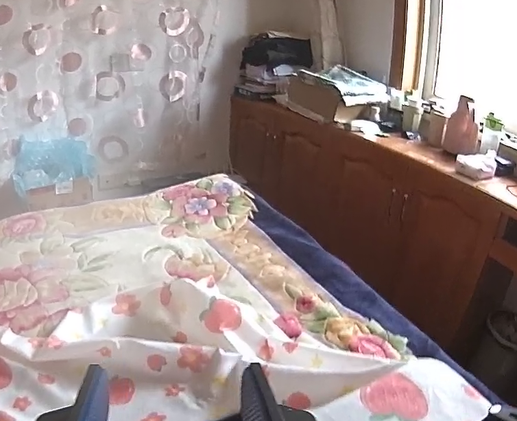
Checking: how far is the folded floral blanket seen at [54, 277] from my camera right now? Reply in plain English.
Looking through the camera, the folded floral blanket seen at [54, 277] is about 0.96 metres away.

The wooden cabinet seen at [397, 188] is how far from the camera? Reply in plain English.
In this image, the depth of the wooden cabinet seen at [397, 188] is roughly 1.51 metres.

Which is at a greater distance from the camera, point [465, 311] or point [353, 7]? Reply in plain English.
Between point [465, 311] and point [353, 7], the object deeper in the scene is point [353, 7].

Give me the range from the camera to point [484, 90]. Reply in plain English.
In this image, the depth of point [484, 90] is roughly 1.67 metres.

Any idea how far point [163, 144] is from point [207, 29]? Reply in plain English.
Measured point to point, point [163, 144] and point [207, 29] are 0.63 metres apart.

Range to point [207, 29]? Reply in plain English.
Point [207, 29] lies at roughly 1.99 metres from the camera.

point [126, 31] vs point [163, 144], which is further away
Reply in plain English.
When point [126, 31] and point [163, 144] are compared by camera distance, the farther is point [163, 144].

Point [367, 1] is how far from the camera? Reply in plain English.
In this image, the depth of point [367, 1] is roughly 1.87 metres.

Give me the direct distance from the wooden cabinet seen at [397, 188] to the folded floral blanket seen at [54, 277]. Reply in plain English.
Straight-line distance, the wooden cabinet seen at [397, 188] to the folded floral blanket seen at [54, 277]: 1.19 metres.

